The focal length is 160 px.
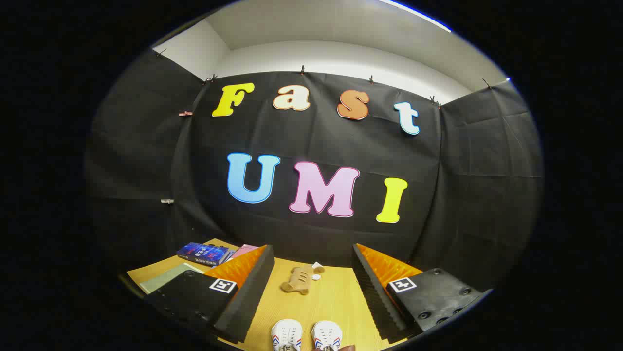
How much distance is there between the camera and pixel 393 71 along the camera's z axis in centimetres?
87.3

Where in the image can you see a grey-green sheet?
(168, 277)

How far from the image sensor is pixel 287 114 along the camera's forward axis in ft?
2.878

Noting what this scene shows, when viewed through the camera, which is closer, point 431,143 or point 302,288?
point 302,288

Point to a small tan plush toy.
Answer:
(298, 281)

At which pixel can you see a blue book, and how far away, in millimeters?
[204,253], 538 millimeters

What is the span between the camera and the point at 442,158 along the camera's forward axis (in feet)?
2.532

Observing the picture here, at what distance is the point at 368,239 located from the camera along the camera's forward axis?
2.620 ft

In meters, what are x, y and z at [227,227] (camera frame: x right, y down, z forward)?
(-0.562, 0.331, 0.867)

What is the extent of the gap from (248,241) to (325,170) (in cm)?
66.1

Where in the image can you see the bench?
(331,302)

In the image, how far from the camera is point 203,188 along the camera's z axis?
889mm

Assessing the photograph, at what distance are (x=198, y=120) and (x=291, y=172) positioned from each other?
953 millimetres

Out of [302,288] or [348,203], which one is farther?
[348,203]

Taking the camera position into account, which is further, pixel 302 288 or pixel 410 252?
pixel 410 252

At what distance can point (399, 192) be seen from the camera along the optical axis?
800mm

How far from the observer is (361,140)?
82.7 cm

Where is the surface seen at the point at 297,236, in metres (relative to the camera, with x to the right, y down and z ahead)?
(-0.101, 0.344, 0.824)

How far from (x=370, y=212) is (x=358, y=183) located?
0.190 meters

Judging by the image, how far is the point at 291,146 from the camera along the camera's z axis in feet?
2.818

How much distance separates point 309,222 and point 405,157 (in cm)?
68.5
